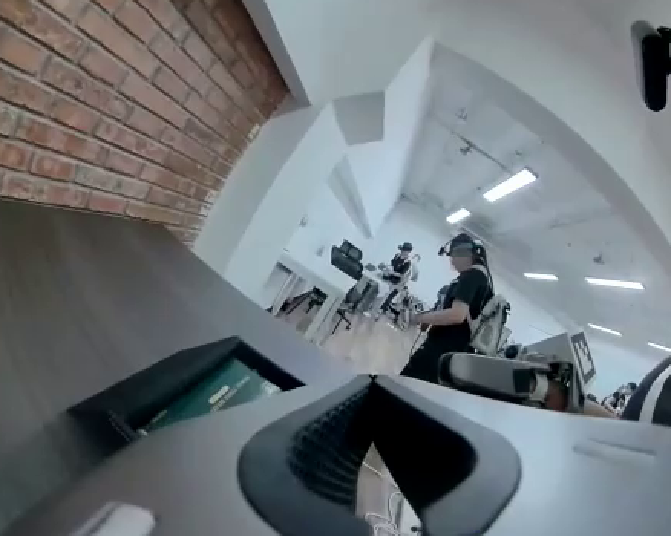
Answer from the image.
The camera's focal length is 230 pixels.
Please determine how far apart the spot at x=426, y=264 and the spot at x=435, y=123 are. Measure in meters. 2.24 meters
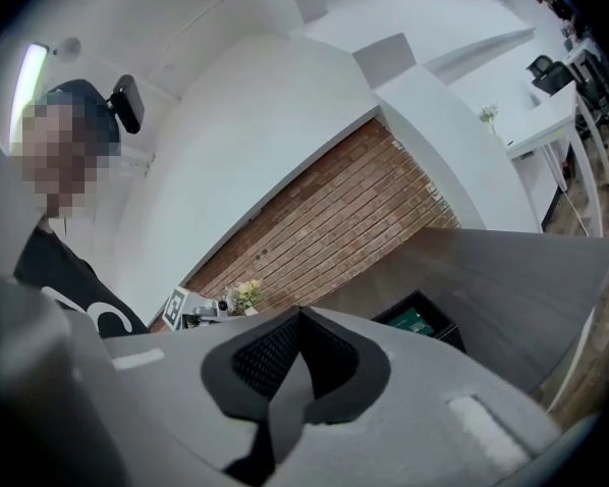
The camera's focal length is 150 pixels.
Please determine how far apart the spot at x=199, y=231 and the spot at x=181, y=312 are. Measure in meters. 0.77 meters
